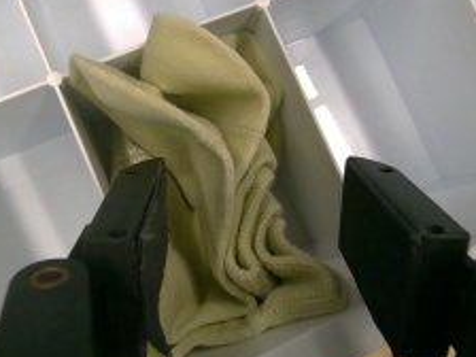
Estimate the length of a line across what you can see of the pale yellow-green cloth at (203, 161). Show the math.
True size ~ 7.3 cm
Edge pixels: (153, 27), (267, 329)
Size in the image = sqrt((267 - 153)**2 + (329 - 27)**2) = 323 px
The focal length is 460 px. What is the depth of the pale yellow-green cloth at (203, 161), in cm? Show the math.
Distance = focal length * true size / size in the image = 460 * 7.3 / 323 = 10.4 cm
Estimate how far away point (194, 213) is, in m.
0.11
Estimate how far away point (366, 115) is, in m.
0.18
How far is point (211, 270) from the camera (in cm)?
11.1
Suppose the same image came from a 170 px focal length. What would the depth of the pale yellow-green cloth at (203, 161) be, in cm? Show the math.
Distance = focal length * true size / size in the image = 170 * 7.3 / 323 = 3.8 cm
